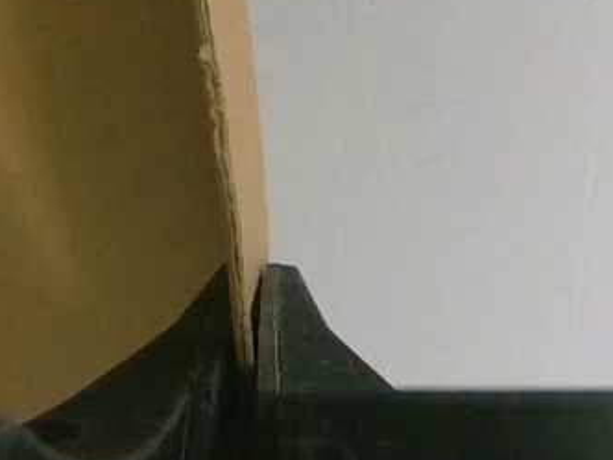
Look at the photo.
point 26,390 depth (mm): 209
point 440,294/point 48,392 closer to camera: point 48,392
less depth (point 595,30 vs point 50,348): point 50,348
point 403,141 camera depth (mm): 459
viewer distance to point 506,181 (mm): 453
